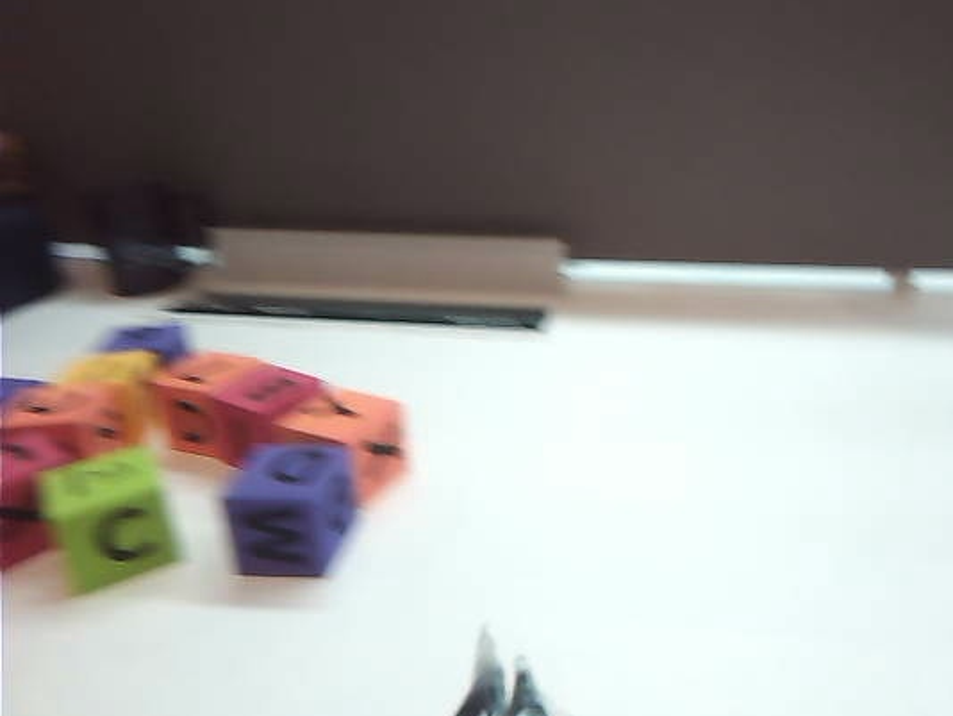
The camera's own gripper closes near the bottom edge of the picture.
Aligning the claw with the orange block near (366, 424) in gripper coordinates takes 0.121 metres left and 0.189 metres down.
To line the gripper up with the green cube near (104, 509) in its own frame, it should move 0.231 metres left and 0.187 metres down.
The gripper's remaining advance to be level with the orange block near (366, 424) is 0.316 metres.
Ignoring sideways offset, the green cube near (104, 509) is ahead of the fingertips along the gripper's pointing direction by 0.239 metres.
